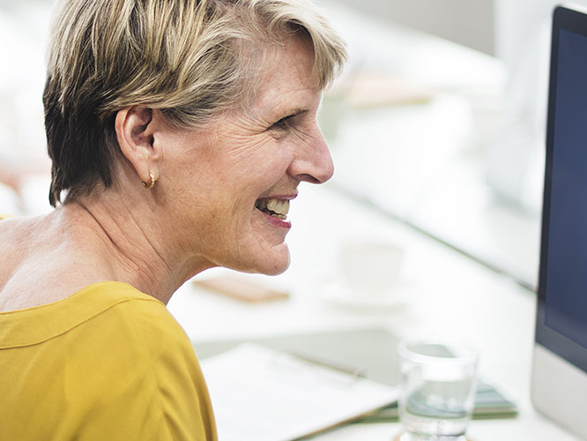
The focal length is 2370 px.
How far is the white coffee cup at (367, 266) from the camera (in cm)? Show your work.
Edge pixels: (339, 269), (402, 269)
Physical size across the view ~ 6.9 cm
Size in the image = 402 - 339 = 63 px
Depth = focal length * physical size / size in the image = 2370 * 6.9 / 63 = 259.6 cm
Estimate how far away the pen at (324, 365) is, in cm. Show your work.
Edge pixels: (290, 354), (366, 376)
Physical size across the view ~ 7.9 cm
Size in the image = sqrt((366 - 290)**2 + (376 - 354)**2) = 79 px
Depth = focal length * physical size / size in the image = 2370 * 7.9 / 79 = 237.0 cm
